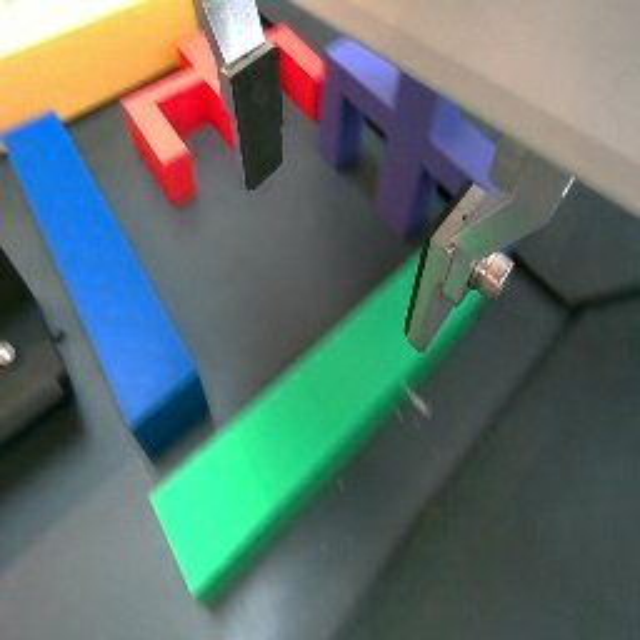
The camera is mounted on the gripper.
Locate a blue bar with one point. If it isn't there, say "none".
(106, 271)

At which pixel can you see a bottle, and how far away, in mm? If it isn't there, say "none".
none

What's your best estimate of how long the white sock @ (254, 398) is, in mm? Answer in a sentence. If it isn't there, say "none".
none

